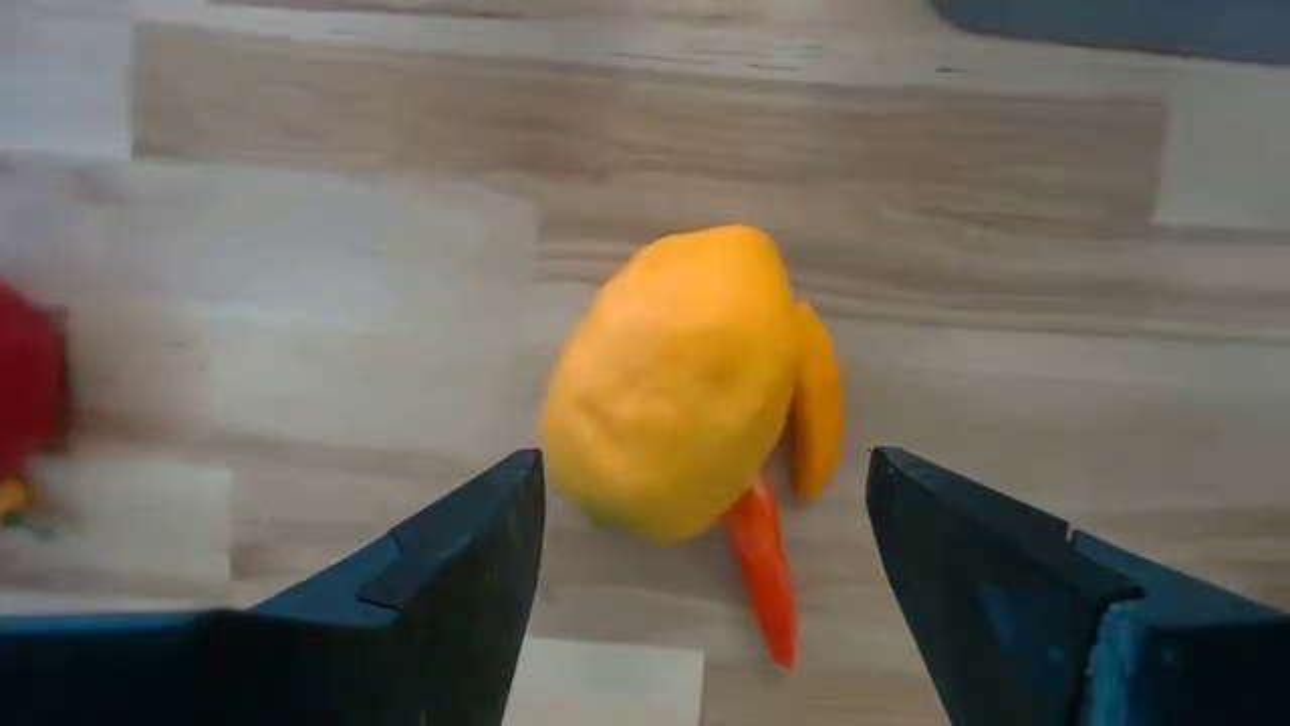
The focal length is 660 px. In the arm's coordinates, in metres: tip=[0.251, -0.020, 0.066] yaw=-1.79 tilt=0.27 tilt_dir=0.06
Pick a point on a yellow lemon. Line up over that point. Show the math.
Yellow lemon: pixel (676, 384)
Spot straight below the gripper: (718, 440)
Error right in the picture ≈ -0.009 m
Error up in the picture ≈ 0.011 m
Picture right, in the arm's axes = (cos(yaw), sin(yaw)) = (cos(-1.79), sin(-1.79)) = (-0.217, -0.976)
Picture up, in the arm's axes = (-sin(yaw), cos(yaw)) = (0.976, -0.217)
Move = error right × picture right + error up × picture up = -0.009 × (-0.217, -0.976) + 0.011 × (0.976, -0.217) = (0.013, 0.006) m
New position = tip + move = (0.251, -0.020) + (0.013, 0.006) = (0.264, -0.014) m
Distance to move = √(0.013² + 0.006²) = 0.014 m
Lined up already (within 0.02 m)? 0.014 < 0.02, so yes
